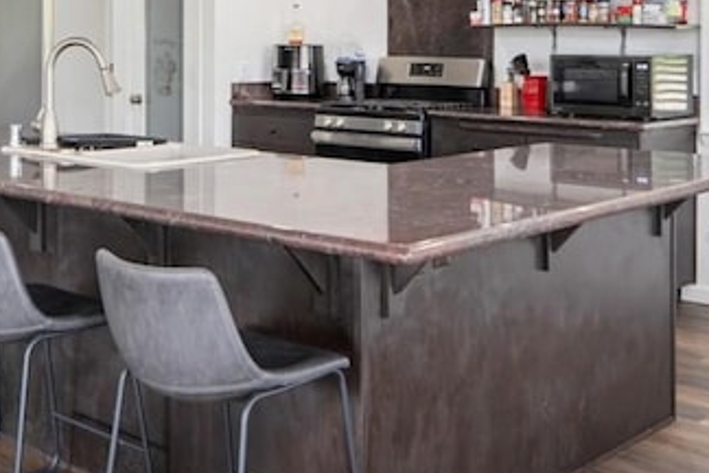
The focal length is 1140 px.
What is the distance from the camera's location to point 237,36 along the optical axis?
688cm

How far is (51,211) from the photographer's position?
3480mm

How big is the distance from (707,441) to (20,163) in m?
2.42

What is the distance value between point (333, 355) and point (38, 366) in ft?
4.39

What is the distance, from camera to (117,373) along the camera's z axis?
332 centimetres

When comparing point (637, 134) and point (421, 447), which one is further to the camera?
point (637, 134)

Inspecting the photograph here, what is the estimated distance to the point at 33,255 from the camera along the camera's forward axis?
3.61 m

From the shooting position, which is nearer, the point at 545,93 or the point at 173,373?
the point at 173,373

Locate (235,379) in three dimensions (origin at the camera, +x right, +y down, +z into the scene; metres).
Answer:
(-0.26, 0.31, 2.46)

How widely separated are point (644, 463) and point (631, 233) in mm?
714

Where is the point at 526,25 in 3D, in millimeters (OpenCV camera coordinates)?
(917, -1133, 6138)

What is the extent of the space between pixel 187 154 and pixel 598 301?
1413 millimetres

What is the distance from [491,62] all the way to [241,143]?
159 cm

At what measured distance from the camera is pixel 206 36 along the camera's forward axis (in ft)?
22.3

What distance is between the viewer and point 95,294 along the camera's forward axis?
3401mm

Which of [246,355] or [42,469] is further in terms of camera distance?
[42,469]

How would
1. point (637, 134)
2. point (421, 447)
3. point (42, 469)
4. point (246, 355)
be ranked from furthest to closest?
point (637, 134)
point (42, 469)
point (421, 447)
point (246, 355)

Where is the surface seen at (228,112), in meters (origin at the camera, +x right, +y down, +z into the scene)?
(-0.77, -0.76, 6.92)

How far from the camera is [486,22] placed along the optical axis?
6325 mm

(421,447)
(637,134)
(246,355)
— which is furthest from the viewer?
(637,134)

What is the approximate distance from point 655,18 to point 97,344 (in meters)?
3.57

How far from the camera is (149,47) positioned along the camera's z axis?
7.19 metres

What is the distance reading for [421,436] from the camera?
2.93 metres
